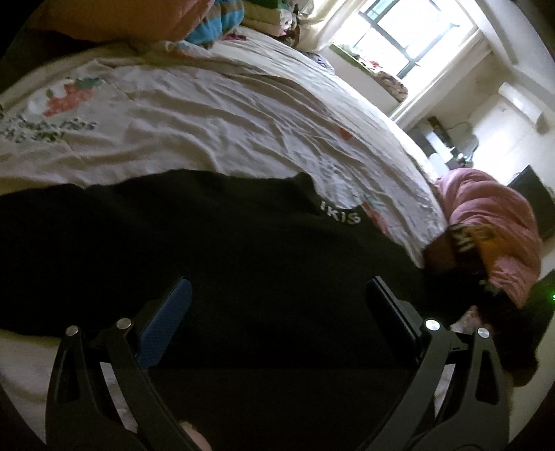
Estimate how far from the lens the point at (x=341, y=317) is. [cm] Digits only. 20.4
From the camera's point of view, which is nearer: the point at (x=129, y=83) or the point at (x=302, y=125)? point at (x=129, y=83)
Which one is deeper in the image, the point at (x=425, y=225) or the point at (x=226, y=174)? point at (x=425, y=225)
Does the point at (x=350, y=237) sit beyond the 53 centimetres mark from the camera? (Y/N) N
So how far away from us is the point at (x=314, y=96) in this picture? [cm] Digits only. 51.9
